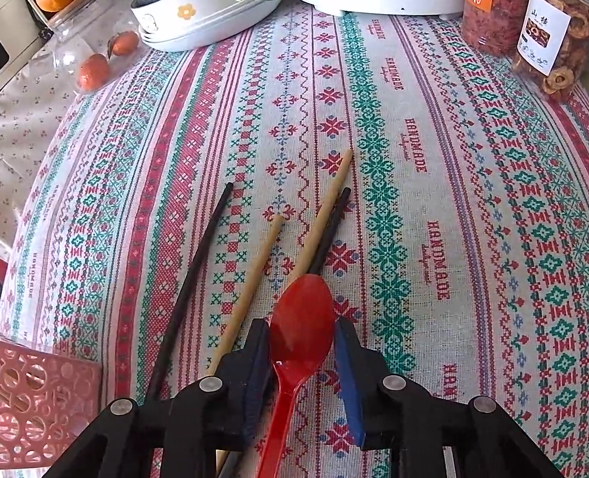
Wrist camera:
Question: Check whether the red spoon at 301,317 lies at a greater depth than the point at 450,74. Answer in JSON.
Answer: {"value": false}

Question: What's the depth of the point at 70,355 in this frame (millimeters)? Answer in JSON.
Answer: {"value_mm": 156}

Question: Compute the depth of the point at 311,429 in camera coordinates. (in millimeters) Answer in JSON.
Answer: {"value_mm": 114}

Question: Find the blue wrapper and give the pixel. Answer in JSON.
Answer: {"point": null}

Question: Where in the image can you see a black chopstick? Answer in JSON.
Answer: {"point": [186, 287]}

